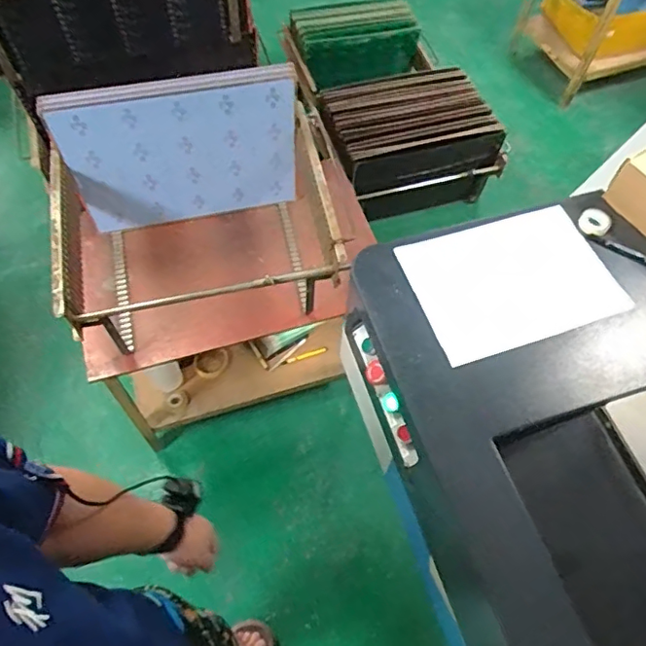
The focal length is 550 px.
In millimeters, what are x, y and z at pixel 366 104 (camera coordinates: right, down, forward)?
(139, -702, 1760)

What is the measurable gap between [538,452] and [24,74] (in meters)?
1.282

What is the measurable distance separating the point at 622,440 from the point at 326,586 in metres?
0.895

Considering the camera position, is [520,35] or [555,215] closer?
[555,215]

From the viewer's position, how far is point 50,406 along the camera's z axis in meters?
1.711

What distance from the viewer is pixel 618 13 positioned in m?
1.959

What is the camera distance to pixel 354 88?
5.890ft

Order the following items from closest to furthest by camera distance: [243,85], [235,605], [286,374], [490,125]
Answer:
1. [243,85]
2. [235,605]
3. [286,374]
4. [490,125]

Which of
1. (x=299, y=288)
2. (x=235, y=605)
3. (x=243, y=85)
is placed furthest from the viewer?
(x=235, y=605)

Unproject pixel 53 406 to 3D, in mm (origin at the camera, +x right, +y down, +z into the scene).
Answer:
(-840, 260, 1710)

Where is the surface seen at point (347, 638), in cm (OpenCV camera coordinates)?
(5.9, 75.0, 130.1)

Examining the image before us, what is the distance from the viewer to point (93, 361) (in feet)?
3.483

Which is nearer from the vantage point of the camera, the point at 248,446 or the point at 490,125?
the point at 248,446

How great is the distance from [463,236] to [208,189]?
0.565 m

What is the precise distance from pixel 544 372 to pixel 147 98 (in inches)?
30.11

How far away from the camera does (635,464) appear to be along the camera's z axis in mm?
674

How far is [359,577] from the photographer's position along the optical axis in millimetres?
1362

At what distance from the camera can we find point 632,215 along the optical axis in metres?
0.851

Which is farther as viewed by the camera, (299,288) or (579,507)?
(299,288)

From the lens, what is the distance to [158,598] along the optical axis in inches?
24.42

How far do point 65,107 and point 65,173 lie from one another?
17.5cm

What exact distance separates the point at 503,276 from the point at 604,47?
1765 mm

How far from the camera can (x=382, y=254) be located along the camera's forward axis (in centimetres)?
83.6
